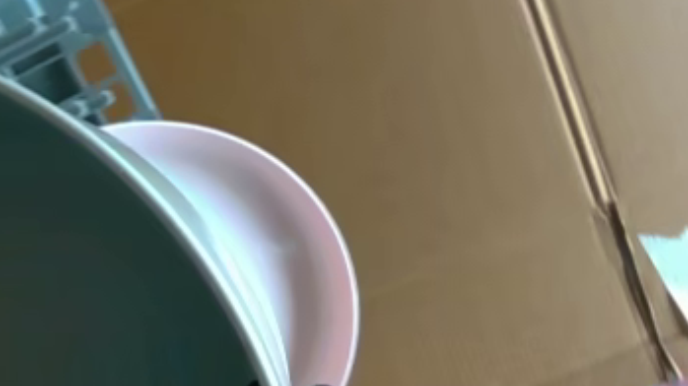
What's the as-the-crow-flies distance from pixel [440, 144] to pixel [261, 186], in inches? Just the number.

15.7

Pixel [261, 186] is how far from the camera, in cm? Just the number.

29.2

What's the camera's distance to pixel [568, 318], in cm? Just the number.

71.5

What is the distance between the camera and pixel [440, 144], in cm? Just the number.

66.3

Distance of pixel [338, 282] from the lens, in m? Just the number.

0.297

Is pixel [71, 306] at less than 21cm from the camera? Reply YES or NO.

YES

